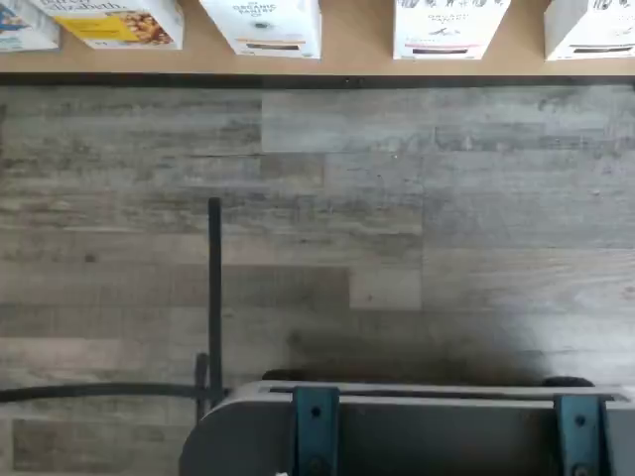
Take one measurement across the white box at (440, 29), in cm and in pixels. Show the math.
Real size ≈ 11.9 cm
Endpoints: (394, 29), (496, 29)
Apparent size = 496 − 394 = 102 px
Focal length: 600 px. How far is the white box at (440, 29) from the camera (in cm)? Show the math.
Depth = focal length × real size ÷ apparent size = 600 × 11.9 ÷ 102 = 70.0 cm
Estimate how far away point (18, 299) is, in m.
0.94
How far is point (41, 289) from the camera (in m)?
0.94
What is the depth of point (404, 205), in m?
0.89
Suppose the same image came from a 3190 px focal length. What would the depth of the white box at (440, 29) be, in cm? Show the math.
Depth = focal length × real size ÷ apparent size = 3190 × 11.9 ÷ 102 = 372.2 cm
